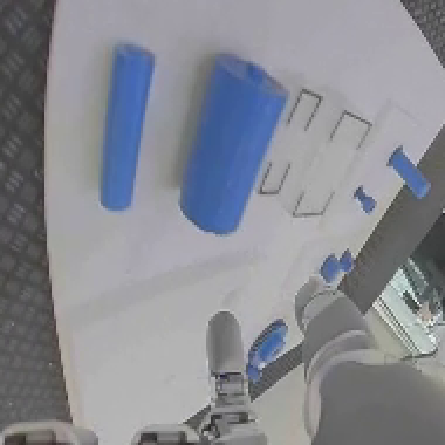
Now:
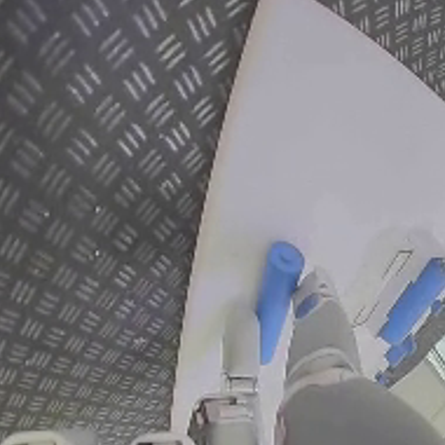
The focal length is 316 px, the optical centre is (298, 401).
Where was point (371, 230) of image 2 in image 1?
[271, 62]
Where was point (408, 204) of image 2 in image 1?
[316, 44]
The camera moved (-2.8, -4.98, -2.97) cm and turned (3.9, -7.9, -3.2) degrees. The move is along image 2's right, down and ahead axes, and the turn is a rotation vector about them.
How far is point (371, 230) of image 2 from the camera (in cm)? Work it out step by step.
Match in image 1: (271, 62)
Lens distortion: too large to triangulate
Depth by eye ~ 15.8 cm
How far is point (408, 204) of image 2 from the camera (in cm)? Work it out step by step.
Match in image 1: (316, 44)
Lens distortion: too large to triangulate
Depth by eye ~ 16.2 cm
